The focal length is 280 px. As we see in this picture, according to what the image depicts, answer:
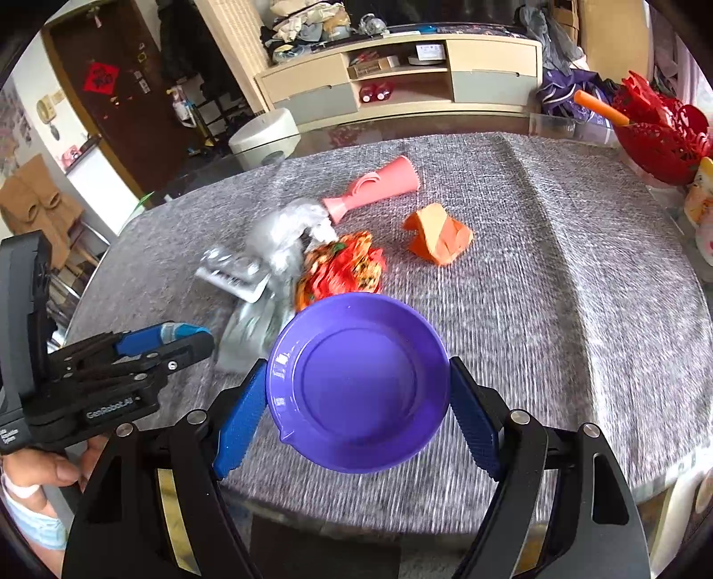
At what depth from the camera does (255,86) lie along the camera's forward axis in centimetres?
110.6

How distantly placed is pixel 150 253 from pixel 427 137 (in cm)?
45.5

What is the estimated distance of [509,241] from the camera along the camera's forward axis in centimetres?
19.6

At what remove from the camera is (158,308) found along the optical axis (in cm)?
26.9

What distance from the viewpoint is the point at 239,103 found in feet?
4.753

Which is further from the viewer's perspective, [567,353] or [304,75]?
[304,75]

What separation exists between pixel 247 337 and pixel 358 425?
123 millimetres

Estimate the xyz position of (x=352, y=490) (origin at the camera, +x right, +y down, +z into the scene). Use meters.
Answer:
(-0.002, 0.115, 0.130)

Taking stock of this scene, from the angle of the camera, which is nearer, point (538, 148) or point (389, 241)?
point (389, 241)

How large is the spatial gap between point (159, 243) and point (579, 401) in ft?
1.770

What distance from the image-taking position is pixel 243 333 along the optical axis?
19.9cm

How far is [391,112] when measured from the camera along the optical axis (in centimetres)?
121.2

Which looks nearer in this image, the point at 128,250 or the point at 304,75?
the point at 128,250

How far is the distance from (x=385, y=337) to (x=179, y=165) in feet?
8.508

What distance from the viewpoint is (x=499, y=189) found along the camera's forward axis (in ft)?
0.757

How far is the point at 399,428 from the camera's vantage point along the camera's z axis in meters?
0.105

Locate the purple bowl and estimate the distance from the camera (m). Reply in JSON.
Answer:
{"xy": [358, 383], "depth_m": 0.115}

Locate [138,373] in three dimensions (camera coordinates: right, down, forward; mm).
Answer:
(-113, 42, 105)
